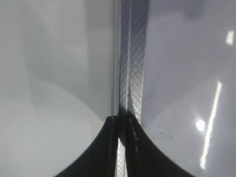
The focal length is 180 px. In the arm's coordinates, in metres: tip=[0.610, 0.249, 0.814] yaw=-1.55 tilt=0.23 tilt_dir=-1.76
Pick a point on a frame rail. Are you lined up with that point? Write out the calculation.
Frame rail: at (132, 66)
Spot straight below the gripper: (119, 128)
Gap right in the image ≈ 0.008 m
Gap up in the image ≈ 0.045 m
Image right, in the arm's axes = (cos(yaw), sin(yaw)) = (cos(-1.55), sin(-1.55)) = (0.021, -1.000)
Image up, in the arm's axes = (-sin(yaw), cos(yaw)) = (1.000, 0.021)
Move = gap right × image right + gap up × image up = 0.008 × (0.021, -1.000) + 0.045 × (1.000, 0.021) = (0.045, -0.007) m
Goal = tip + move = (0.610, 0.249) + (0.045, -0.007) = (0.655, 0.242) m
Distance to move = √(0.045² + (-0.007)²) = 0.046 m
Lined up (within 0.02 m)? 0.046 ≥ 0.02, so no
